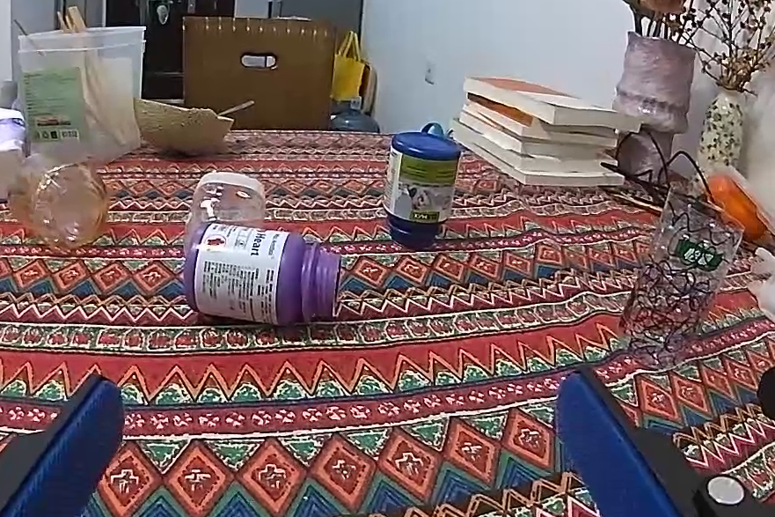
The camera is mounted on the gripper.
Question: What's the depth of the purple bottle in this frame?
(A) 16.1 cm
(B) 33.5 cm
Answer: (B) 33.5 cm

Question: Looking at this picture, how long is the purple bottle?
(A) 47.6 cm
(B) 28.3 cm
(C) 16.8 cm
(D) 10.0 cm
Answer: (D) 10.0 cm

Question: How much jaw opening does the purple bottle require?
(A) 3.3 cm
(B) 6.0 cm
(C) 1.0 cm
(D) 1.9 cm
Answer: (B) 6.0 cm

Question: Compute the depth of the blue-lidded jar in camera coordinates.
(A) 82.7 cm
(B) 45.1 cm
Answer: (B) 45.1 cm

